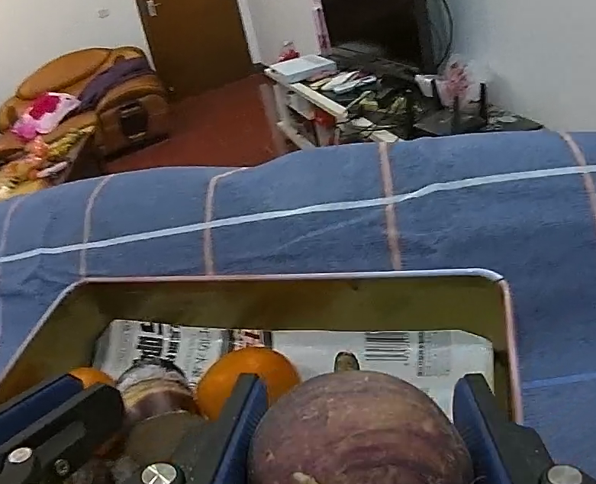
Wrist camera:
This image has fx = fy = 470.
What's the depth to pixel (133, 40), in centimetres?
Estimated at 371.7 centimetres.

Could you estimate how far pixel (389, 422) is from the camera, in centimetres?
I'd say 8.0 centimetres.

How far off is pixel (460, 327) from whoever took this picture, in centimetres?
Its depth is about 17.4 centimetres.

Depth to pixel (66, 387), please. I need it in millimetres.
That's 147 millimetres.

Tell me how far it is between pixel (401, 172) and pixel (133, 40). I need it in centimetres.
Approximately 421.4 centimetres.

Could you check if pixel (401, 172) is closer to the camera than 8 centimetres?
no

